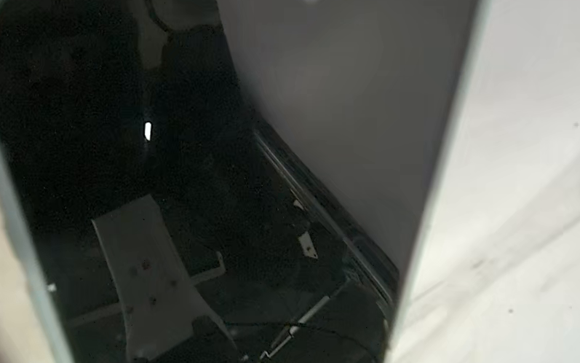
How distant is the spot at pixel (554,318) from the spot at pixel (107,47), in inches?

7.2in

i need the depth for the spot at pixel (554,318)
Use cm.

19.1cm

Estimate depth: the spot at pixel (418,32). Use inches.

3.6in

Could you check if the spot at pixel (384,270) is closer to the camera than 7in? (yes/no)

yes

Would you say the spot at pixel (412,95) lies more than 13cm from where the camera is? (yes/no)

no

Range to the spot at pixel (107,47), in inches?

2.6in

